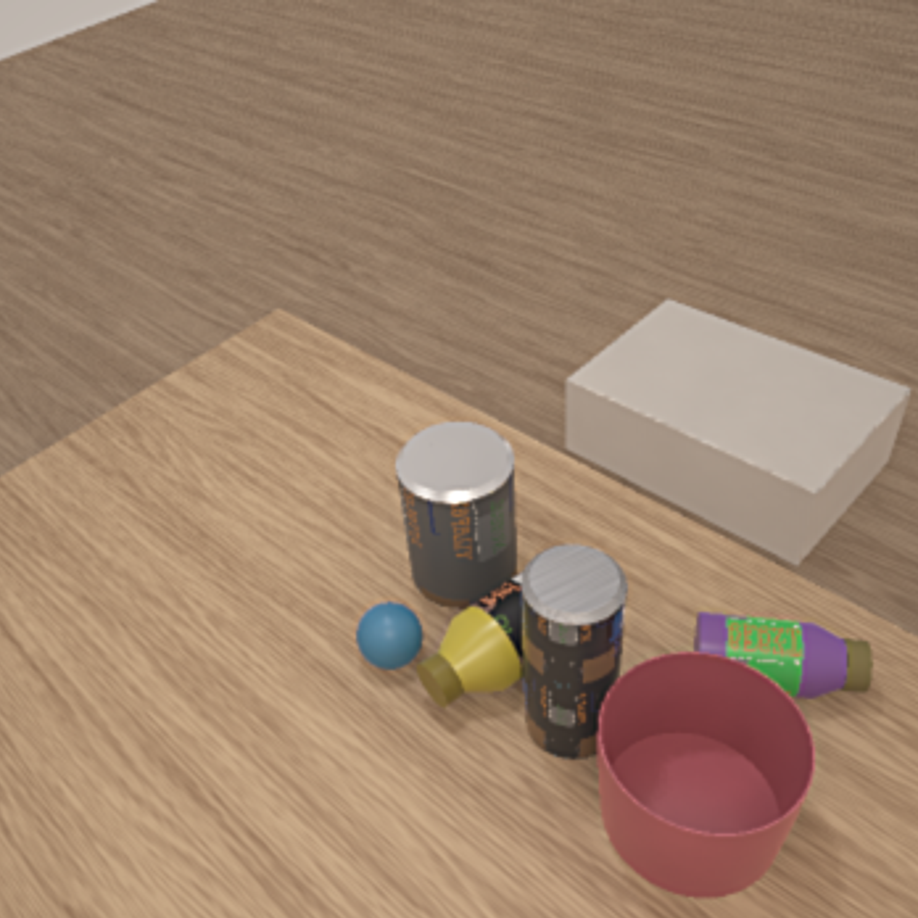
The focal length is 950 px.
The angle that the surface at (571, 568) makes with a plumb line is 90°.
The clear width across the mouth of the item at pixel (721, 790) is 10.1 centimeters.
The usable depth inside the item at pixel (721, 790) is 7.2 centimeters.
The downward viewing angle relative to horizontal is 42°.
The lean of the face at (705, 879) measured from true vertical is 4°.
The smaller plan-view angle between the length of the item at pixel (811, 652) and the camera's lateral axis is 10°.
